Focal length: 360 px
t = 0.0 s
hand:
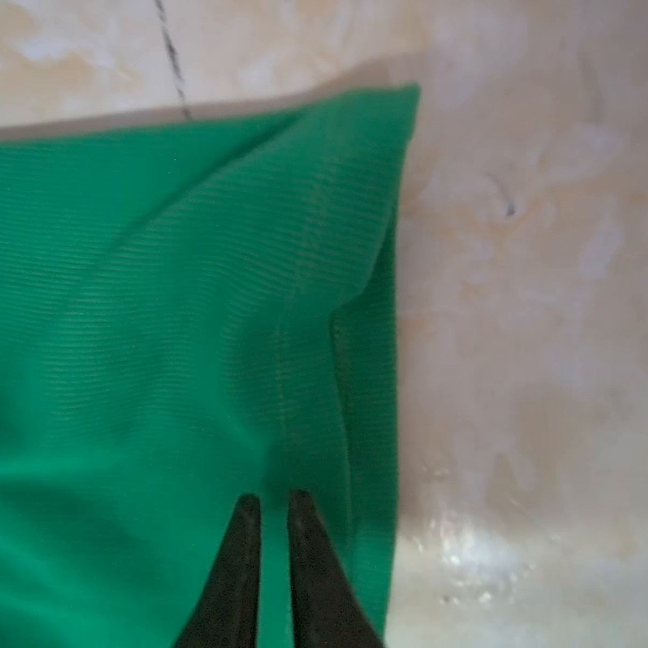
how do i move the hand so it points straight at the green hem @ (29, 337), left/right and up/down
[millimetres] Left: 71 millimetres, up: 34 millimetres
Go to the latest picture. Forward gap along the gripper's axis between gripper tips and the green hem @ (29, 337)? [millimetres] 33 millimetres
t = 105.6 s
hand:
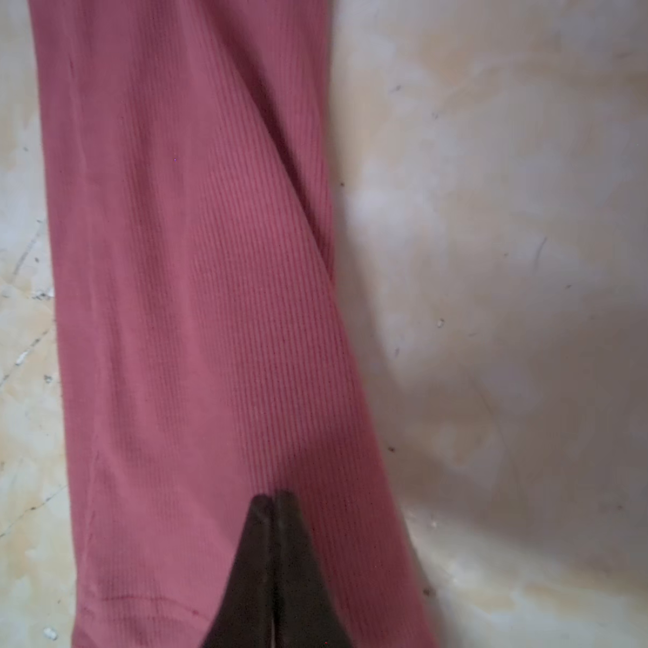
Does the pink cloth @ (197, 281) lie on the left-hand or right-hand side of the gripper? Left
